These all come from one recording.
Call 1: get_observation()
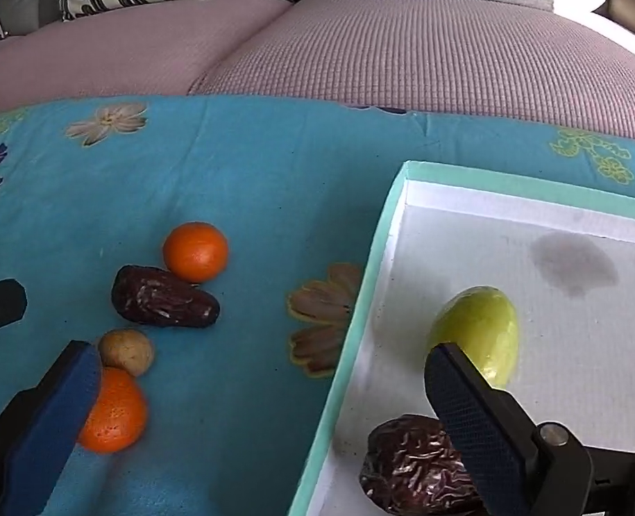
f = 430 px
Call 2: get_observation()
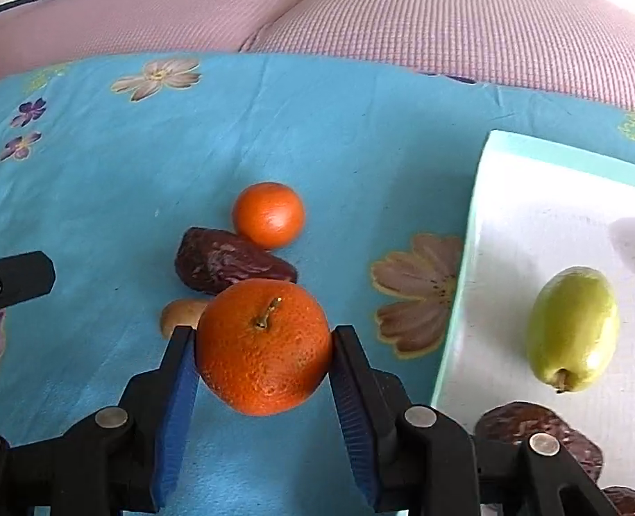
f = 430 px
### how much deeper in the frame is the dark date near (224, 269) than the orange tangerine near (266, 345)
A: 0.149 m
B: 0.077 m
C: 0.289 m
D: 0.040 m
B

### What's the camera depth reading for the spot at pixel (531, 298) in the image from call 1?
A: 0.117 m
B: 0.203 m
B

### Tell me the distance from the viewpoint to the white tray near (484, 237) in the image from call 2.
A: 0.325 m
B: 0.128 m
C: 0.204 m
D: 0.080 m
C

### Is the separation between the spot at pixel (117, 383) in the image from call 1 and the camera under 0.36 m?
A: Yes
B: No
A

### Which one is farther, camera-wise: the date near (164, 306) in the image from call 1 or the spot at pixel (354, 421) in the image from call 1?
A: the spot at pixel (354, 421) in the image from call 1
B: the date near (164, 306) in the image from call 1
B

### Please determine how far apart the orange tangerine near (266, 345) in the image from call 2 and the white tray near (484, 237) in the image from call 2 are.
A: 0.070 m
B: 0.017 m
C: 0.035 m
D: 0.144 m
D

